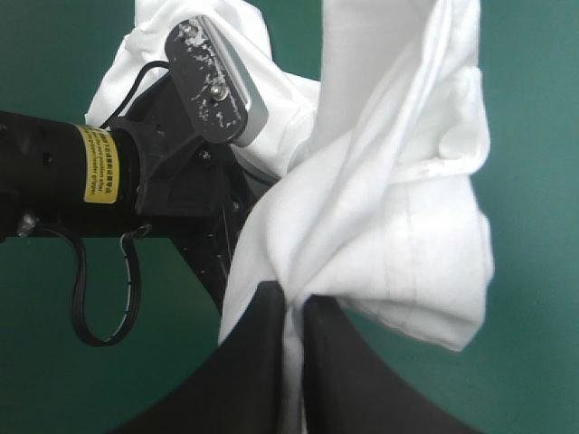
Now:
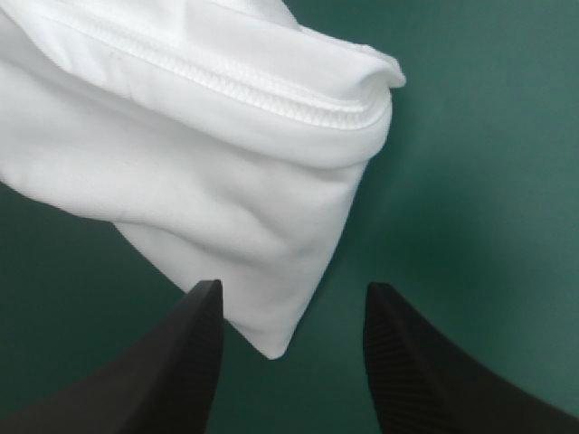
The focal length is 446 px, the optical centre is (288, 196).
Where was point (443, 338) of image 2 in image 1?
on the gripper
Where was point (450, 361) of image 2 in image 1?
on the gripper
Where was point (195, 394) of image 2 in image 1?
on the gripper
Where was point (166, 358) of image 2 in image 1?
on the gripper
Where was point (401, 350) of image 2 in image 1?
on the gripper
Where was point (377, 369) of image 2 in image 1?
on the gripper
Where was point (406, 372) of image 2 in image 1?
on the gripper
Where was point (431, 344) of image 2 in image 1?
on the gripper
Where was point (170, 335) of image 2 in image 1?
on the gripper
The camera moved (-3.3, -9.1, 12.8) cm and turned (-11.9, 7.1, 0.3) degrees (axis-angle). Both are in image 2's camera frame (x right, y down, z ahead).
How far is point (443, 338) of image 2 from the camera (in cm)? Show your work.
In image 1: it moves with the camera, so can't triangulate
Depth by eye ≈ 9.1 cm
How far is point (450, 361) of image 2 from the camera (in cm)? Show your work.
In image 1: it moves with the camera, so can't triangulate
Depth by eye ≈ 8.1 cm
